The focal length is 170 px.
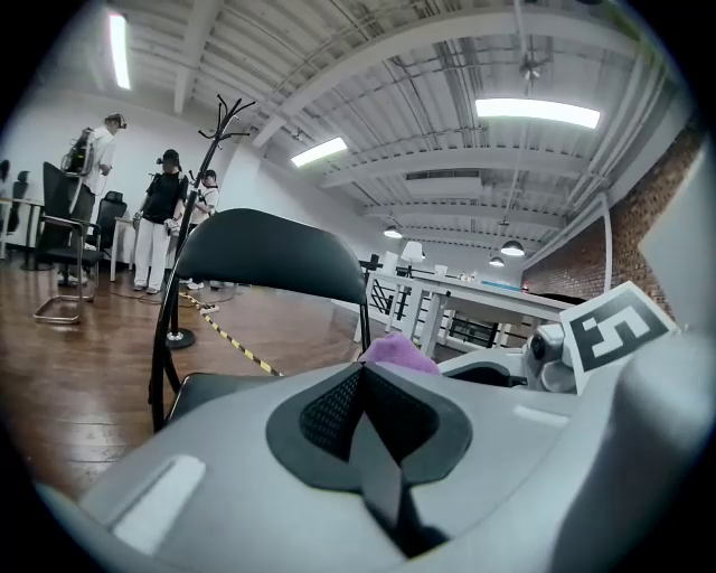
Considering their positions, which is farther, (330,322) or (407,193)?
(407,193)

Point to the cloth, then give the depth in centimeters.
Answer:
(401, 354), 11.7 centimeters

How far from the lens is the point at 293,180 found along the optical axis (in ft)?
10.763

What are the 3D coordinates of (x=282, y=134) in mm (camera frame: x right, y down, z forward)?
(-1407, -2760, 2395)

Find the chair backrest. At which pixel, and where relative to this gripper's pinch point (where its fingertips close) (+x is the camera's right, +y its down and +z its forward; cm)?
[267,254], offset (-20.7, -11.5, 23.6)

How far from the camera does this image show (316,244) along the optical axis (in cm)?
42.0

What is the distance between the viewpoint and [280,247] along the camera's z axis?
365mm

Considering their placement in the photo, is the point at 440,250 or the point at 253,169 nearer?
the point at 253,169

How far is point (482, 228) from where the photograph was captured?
428.3cm

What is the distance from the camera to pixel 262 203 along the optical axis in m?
2.925

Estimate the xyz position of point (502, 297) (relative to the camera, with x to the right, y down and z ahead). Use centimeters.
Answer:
(57.6, 5.8, 55.0)

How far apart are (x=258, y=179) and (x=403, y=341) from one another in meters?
3.876

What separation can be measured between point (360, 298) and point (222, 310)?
72.56 inches

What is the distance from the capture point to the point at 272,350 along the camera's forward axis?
1.137m

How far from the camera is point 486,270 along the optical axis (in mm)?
4348

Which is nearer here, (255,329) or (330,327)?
(255,329)

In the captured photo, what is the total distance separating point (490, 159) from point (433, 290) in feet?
8.581

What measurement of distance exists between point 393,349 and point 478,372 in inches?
3.28

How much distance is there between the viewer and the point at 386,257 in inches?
67.72
